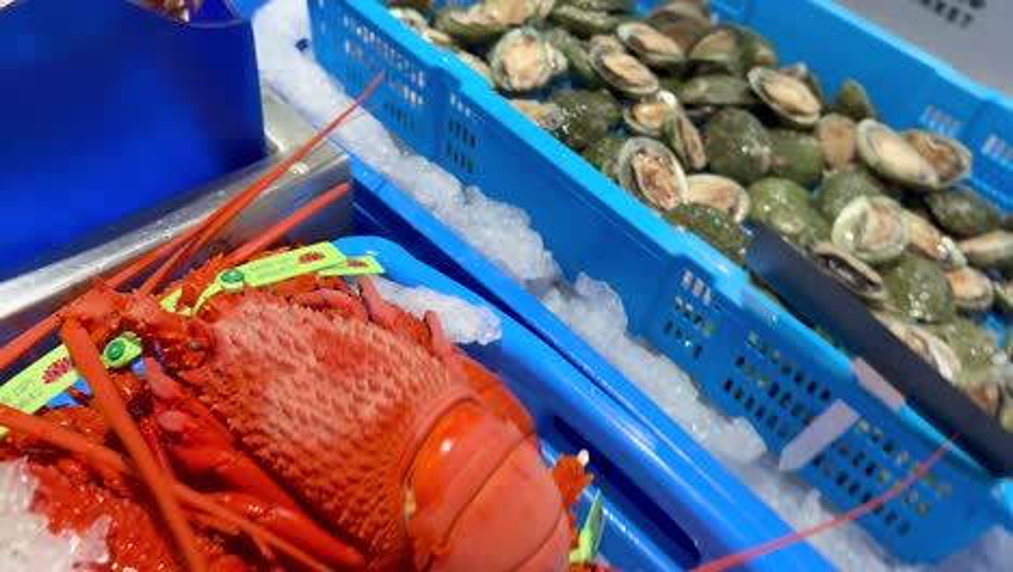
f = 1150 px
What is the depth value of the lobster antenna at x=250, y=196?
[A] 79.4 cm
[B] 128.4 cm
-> A
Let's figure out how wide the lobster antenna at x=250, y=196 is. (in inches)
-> 0.3 in
